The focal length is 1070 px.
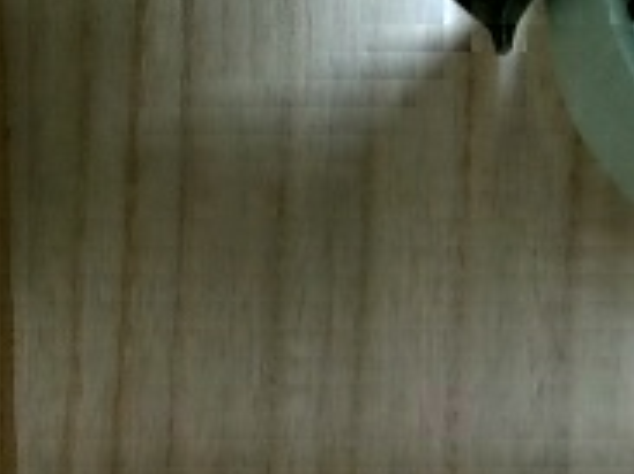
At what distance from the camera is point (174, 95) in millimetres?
213

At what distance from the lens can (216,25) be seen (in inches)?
8.38

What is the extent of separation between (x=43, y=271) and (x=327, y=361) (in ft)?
0.194

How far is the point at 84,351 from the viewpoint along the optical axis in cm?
21.2

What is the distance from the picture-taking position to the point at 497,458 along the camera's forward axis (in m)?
0.205

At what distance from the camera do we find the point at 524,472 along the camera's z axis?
0.204 m

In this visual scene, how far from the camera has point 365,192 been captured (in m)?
0.209

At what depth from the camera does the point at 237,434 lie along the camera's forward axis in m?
0.209

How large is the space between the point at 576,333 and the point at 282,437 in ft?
0.198

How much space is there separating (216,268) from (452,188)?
1.92 inches

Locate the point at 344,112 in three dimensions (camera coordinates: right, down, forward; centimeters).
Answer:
(0.5, -2.5, 21.0)

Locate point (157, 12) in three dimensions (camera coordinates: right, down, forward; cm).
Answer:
(-3.2, -4.5, 21.4)

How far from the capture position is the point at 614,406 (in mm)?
203

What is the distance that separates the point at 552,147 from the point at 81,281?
0.315 feet

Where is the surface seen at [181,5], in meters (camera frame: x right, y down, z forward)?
(-0.027, -0.046, 0.213)

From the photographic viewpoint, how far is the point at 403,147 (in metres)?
0.209

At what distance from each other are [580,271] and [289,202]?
0.058 m

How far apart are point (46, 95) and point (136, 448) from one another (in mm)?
72
